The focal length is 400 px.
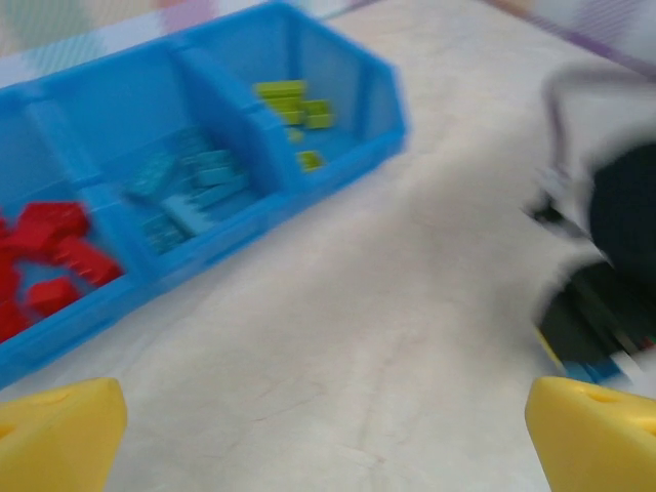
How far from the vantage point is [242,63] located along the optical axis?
1.673 ft

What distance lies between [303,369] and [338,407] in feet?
0.14

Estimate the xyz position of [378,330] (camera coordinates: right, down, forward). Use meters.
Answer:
(0.051, 0.075, 0.364)

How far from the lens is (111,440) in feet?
0.29

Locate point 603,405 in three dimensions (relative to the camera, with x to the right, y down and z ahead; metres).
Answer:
(0.052, 0.029, 0.074)

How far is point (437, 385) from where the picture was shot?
336 millimetres

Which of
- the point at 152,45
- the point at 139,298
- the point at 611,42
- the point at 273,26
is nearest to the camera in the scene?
the point at 139,298

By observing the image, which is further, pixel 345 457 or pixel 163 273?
pixel 163 273

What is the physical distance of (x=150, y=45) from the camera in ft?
1.40

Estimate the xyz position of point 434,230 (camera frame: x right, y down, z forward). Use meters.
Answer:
(0.120, -0.019, 0.431)

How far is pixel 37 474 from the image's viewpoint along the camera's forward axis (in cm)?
6.6

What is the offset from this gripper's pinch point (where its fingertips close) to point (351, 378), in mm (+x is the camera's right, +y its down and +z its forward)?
(24, 75, 246)

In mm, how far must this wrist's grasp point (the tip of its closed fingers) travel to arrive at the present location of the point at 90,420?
49

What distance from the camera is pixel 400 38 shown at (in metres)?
0.66

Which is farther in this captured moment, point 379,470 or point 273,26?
point 273,26

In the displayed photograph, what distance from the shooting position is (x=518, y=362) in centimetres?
34.8

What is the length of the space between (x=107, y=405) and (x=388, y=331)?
11.83 inches

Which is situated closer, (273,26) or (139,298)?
(139,298)

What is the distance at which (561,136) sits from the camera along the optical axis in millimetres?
525

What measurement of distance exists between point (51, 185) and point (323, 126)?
12.82 inches

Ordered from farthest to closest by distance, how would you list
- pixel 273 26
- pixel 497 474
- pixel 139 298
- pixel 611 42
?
pixel 611 42
pixel 273 26
pixel 139 298
pixel 497 474

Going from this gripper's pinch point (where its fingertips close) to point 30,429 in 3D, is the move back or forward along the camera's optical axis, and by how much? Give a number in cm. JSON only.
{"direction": "back", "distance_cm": 2.7}

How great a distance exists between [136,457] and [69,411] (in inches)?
10.91

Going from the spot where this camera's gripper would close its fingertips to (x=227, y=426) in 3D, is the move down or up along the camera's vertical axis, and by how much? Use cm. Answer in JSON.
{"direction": "down", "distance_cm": 10.6}

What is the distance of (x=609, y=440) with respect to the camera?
6.8cm

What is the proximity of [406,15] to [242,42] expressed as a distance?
14.40 inches

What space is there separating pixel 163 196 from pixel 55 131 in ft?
0.40
